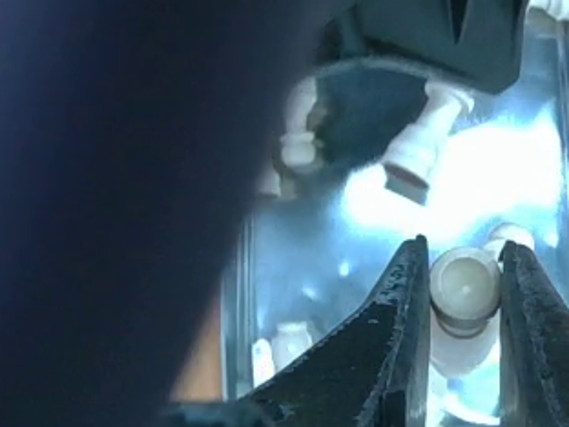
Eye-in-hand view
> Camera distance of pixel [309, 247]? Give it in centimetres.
The depth is 26.5 centimetres.
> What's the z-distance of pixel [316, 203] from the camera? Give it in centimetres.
Looks like 26.7 centimetres.
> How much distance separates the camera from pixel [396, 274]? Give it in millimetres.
Depth: 122 millimetres.
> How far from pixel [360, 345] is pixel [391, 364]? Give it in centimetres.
They're about 0.7 centimetres apart.
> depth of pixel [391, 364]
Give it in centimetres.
About 9.0 centimetres from the camera.
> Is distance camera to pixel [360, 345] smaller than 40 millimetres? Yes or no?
No.
